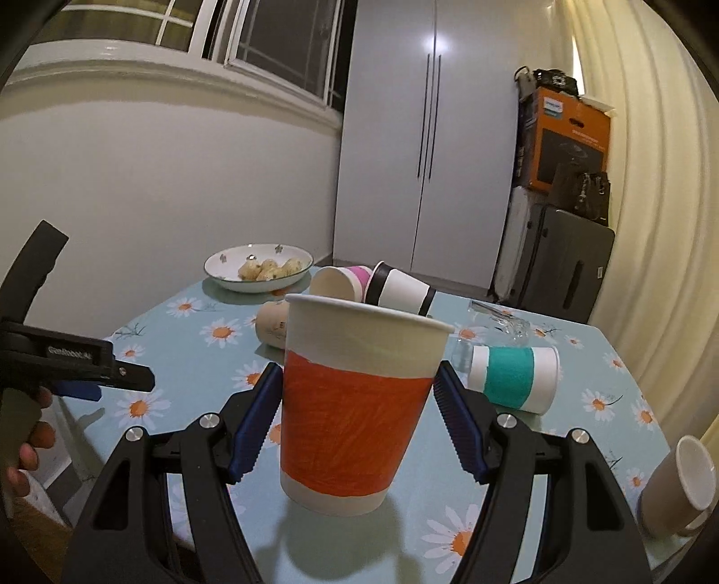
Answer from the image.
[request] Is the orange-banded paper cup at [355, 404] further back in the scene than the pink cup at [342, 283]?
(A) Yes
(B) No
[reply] B
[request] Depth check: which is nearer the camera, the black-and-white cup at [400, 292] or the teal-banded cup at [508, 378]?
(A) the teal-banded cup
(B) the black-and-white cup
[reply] A
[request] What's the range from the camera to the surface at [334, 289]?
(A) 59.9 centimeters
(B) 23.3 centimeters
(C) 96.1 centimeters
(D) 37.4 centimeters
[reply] D
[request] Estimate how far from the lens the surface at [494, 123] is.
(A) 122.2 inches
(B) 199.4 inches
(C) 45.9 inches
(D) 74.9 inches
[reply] C
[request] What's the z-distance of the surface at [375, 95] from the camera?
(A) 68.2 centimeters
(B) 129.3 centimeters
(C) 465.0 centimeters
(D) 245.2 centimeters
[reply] B
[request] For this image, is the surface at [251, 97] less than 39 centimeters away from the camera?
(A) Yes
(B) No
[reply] B
